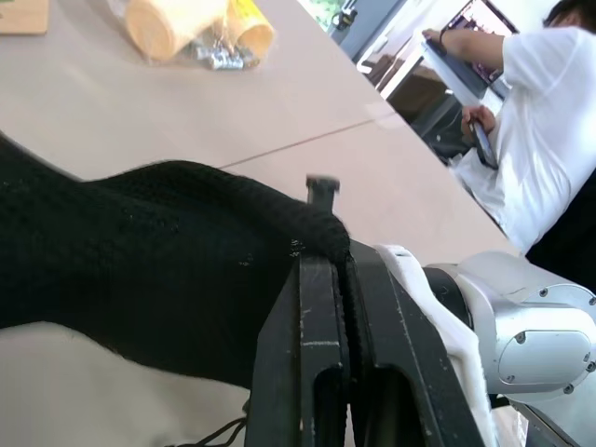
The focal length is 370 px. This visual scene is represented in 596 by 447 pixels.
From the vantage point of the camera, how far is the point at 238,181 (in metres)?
0.11

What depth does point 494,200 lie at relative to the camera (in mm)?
929

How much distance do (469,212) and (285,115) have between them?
32.2 centimetres

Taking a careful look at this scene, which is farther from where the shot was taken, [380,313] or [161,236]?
[161,236]

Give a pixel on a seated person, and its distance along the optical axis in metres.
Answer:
[545, 141], 0.907 metres

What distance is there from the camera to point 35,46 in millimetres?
269

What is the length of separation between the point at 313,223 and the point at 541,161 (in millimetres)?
1030

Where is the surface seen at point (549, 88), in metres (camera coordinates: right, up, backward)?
(0.629, 0.340, -0.901)

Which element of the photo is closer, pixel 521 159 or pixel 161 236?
pixel 161 236

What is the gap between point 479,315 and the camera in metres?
0.15

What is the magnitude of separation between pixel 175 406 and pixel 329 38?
614mm

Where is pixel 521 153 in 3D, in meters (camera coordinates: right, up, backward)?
(0.570, 0.181, -0.921)

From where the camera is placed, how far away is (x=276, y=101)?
1.360 feet

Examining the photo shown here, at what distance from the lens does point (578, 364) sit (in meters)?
0.17

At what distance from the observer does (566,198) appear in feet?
2.96

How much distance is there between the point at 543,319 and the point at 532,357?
0.056 ft

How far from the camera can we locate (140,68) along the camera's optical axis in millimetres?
318

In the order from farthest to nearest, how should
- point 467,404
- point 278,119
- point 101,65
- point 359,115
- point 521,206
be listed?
1. point 521,206
2. point 359,115
3. point 278,119
4. point 101,65
5. point 467,404

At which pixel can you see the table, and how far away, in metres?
[140,113], 0.291 metres

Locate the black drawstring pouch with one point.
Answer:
[140,270]
